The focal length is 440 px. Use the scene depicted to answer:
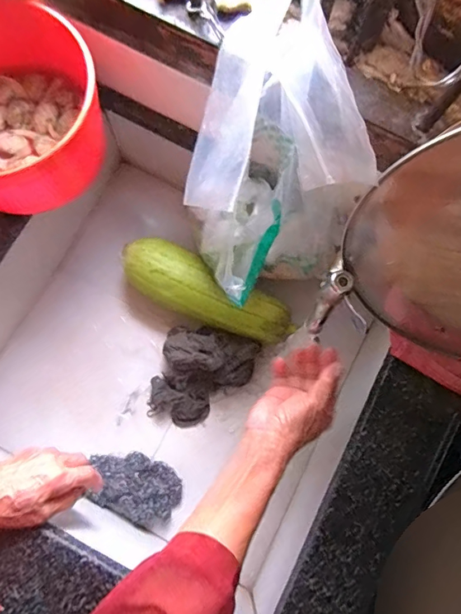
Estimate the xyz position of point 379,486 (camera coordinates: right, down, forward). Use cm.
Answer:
(15.6, 18.8, 46.0)

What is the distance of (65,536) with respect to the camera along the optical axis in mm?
445

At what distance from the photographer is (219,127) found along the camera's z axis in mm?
328

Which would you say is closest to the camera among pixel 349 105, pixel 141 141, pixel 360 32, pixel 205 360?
pixel 349 105

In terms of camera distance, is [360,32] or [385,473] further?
[385,473]

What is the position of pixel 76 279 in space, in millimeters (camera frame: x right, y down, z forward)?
(-246, -43, 700)

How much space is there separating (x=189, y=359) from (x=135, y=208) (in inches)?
11.17

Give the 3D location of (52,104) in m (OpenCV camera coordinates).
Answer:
(-0.217, -0.248, 0.538)

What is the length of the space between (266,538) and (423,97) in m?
0.567

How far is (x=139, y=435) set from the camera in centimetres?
63.5

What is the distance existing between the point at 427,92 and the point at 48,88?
43.5cm

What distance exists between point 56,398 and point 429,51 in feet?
2.052

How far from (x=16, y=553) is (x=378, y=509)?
14.46 inches

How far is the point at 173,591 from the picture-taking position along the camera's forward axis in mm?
350

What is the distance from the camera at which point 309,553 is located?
44.7 centimetres

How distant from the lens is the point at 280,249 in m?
0.566

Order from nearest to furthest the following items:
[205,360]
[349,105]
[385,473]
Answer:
1. [349,105]
2. [385,473]
3. [205,360]

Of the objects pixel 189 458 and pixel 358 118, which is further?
pixel 189 458

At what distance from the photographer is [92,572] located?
434 millimetres

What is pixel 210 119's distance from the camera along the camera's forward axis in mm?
320

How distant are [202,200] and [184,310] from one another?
0.986ft

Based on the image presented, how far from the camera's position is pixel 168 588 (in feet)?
1.155

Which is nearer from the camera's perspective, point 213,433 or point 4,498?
point 4,498
